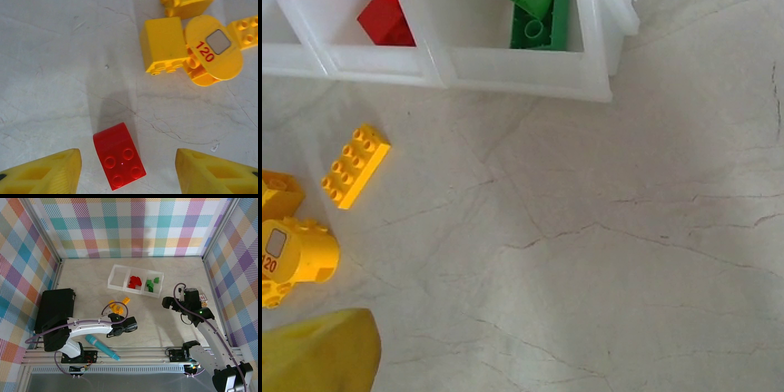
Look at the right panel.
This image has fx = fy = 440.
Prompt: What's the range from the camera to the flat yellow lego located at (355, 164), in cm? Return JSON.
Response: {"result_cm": 34.2}

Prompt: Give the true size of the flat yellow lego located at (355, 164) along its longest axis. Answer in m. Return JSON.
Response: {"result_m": 0.066}

